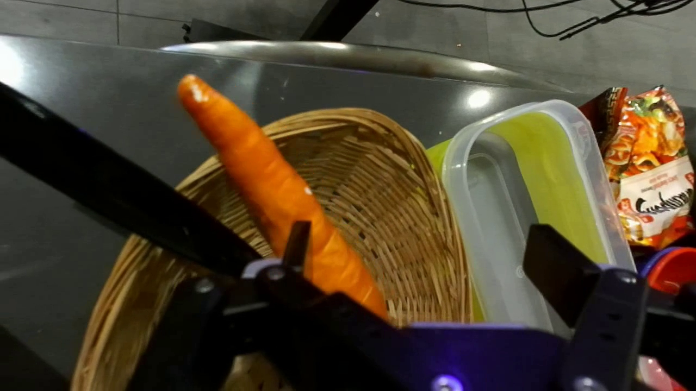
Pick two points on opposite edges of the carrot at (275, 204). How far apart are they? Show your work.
Actual size ≈ 2.6 cm
Edge pixels: (254, 220), (306, 183)
Size in pixels = √((306 - 254)² + (220 - 183)²) = 64 px
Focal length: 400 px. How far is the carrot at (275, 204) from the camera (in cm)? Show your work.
Distance from the camera = focal length × actual size / size in pixels = 400 × 2.6 / 64 = 16.2 cm
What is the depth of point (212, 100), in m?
0.136
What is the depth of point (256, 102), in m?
0.240
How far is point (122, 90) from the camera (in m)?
0.213
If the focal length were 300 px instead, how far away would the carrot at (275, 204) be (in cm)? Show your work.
Distance from the camera = focal length × actual size / size in pixels = 300 × 2.6 / 64 = 12.2 cm
